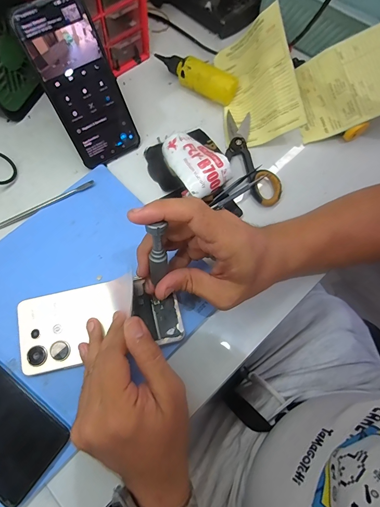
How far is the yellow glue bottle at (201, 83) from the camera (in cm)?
41.3
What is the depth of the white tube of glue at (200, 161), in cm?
36.5
